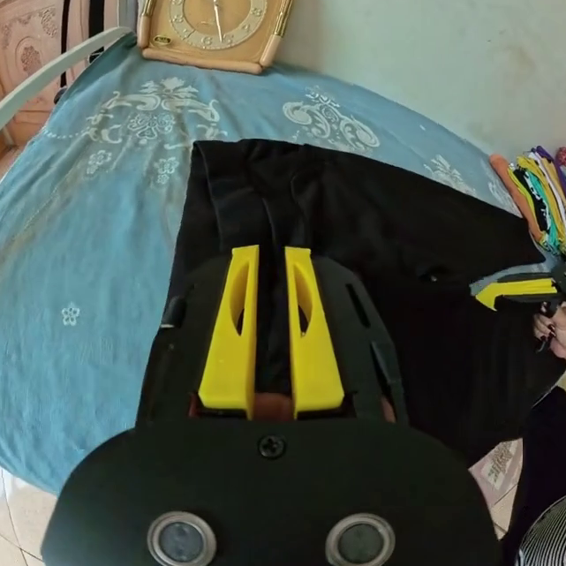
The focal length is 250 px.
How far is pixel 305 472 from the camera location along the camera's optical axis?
0.047m

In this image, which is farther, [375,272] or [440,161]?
[440,161]

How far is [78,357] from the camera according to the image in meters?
0.196

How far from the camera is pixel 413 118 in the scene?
684mm

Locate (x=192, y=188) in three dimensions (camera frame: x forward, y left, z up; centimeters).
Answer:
(30.8, 12.4, 12.7)

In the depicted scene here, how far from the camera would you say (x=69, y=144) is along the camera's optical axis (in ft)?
0.918

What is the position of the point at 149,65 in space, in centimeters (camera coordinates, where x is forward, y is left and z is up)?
(42.3, 34.5, 55.3)

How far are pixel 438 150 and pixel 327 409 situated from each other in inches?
34.71

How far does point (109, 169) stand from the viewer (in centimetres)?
29.0

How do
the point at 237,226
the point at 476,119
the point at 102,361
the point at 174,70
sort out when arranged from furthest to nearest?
the point at 476,119
the point at 174,70
the point at 237,226
the point at 102,361

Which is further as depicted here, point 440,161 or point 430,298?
point 440,161

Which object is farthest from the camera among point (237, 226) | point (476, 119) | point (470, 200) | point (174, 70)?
point (476, 119)

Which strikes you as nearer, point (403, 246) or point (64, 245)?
point (64, 245)

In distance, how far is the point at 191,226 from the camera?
0.285m

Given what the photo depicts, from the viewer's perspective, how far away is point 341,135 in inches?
19.36

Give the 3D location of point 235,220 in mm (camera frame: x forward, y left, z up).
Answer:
(288, 57, 75)

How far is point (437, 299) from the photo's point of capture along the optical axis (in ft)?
1.073

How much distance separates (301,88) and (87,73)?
0.566m

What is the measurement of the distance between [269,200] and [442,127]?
96.5 cm

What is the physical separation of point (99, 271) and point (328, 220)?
0.312 metres

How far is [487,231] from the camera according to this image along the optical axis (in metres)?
0.513

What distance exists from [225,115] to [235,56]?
28.3 cm

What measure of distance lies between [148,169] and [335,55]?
28.88 inches
